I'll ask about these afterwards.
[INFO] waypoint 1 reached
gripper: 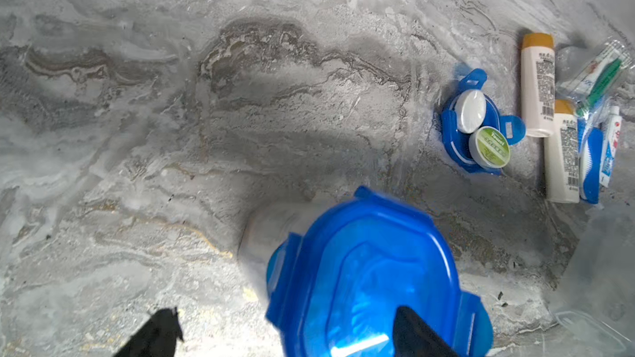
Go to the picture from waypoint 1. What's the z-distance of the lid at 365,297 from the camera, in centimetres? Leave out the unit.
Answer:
12.0
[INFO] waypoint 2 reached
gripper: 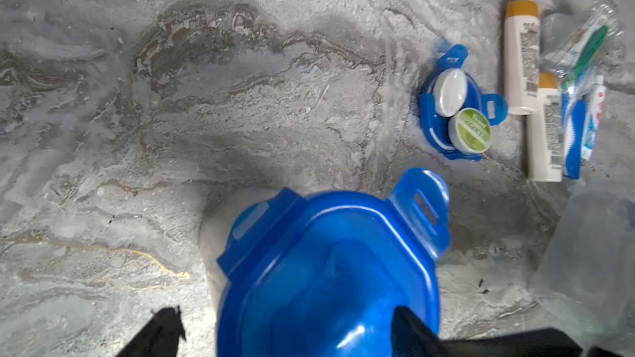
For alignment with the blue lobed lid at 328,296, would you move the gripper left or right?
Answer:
right
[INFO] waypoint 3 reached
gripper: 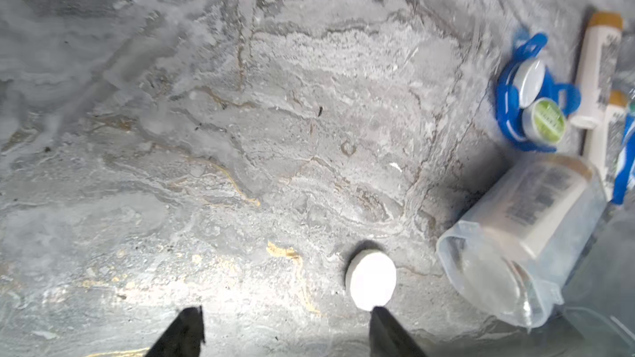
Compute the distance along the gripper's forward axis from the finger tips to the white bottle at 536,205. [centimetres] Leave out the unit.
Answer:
12.3
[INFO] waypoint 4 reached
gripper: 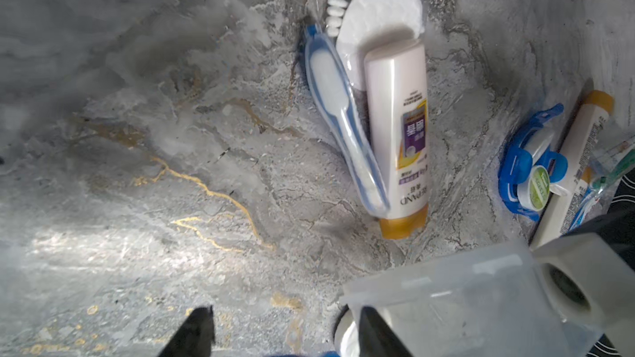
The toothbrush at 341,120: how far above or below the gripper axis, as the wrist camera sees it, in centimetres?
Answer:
3.0 up
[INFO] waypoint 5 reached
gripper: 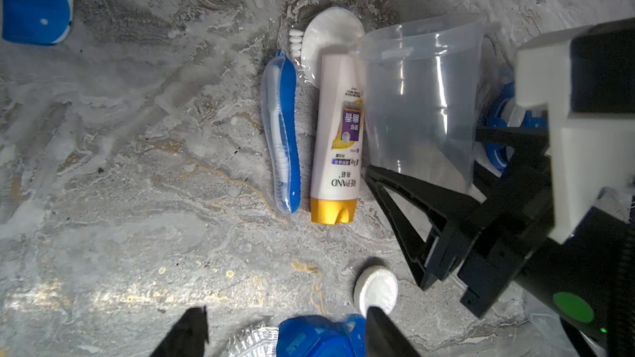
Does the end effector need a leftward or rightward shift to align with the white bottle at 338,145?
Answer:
right
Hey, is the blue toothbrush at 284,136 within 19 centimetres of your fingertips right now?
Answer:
Yes.
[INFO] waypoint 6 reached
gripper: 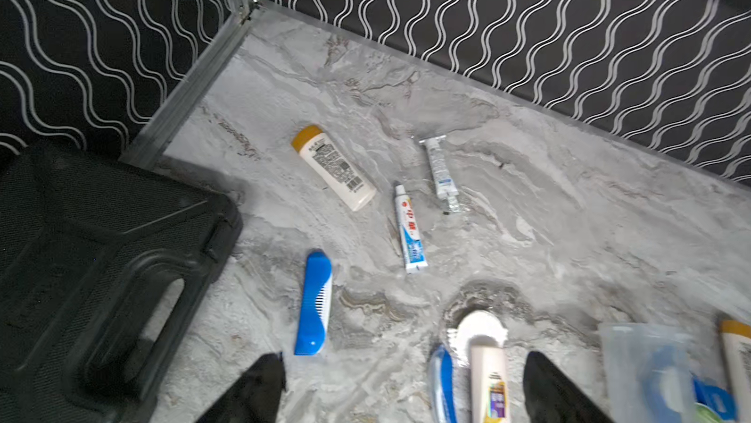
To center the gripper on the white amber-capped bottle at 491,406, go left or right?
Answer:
right
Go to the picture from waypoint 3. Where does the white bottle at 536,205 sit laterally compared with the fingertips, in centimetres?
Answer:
18.9 right
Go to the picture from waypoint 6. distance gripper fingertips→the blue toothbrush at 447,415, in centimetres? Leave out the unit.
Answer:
27.7
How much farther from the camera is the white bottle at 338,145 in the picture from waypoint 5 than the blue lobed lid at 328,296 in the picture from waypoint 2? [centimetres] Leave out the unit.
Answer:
11.9
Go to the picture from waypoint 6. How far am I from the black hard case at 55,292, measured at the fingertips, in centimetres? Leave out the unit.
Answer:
30.1
